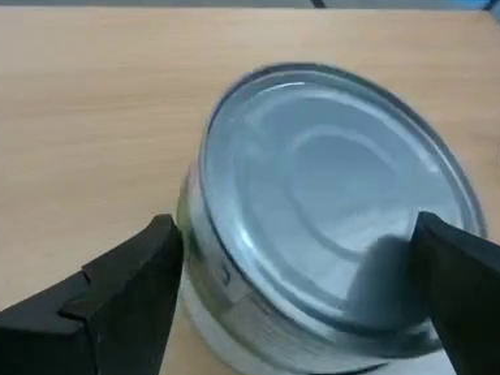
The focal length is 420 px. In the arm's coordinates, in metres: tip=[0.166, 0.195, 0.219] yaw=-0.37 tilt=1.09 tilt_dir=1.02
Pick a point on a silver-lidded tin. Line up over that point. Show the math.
Silver-lidded tin: pixel (323, 166)
Where the gripper would land: (295, 238)
Gap right in the image ≈ 0.004 m
Gap up in the image ≈ 0.017 m
Image right, in the arm's axes = (cos(yaw), sin(yaw)) = (cos(-0.37), sin(-0.37)) = (0.932, -0.362)
Image up, in the arm's axes = (-sin(yaw), cos(yaw)) = (0.362, 0.932)
Move = gap right × image right + gap up × image up = 0.004 × (0.932, -0.362) + 0.017 × (0.362, 0.932) = (0.010, 0.014) m
Goal = tip + move = (0.166, 0.195) + (0.010, 0.014) = (0.176, 0.209) m
Distance to move = √(0.010² + 0.014²) = 0.017 m
Lined up already (within 0.02 m)? 0.017 < 0.02, so yes
